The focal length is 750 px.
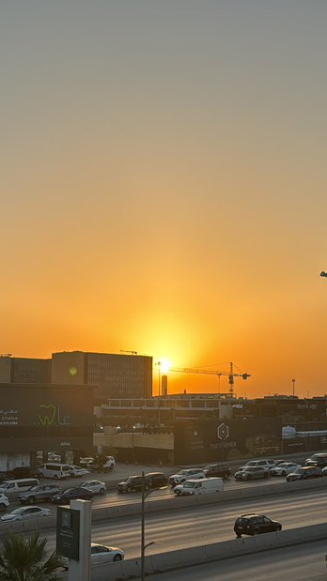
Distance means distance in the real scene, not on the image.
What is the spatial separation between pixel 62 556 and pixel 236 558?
2098cm

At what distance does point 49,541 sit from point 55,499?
1618 centimetres

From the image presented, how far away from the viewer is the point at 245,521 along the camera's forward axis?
51043 mm

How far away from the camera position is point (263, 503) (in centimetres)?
6553

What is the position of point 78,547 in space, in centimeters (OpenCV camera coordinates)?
(-315, 966, 2690)

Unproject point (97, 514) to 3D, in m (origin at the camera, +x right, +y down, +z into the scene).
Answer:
(-5.29, 18.15, 58.23)

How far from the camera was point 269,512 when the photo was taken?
60.6 m

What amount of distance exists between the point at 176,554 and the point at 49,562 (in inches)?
780

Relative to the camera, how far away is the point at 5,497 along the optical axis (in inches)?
2457

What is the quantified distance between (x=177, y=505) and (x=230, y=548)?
17314 millimetres

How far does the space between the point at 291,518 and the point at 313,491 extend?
16.2 meters

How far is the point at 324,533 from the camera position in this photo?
169 feet

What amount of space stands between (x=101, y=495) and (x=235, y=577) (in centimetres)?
3216

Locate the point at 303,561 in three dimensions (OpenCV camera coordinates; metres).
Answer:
(8.54, 16.60, 44.46)

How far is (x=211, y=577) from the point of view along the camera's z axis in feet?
134

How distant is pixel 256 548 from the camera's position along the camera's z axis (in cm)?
4710

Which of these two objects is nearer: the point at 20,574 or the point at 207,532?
the point at 20,574

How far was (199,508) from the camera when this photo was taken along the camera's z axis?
63.8 m

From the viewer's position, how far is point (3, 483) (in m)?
72.5
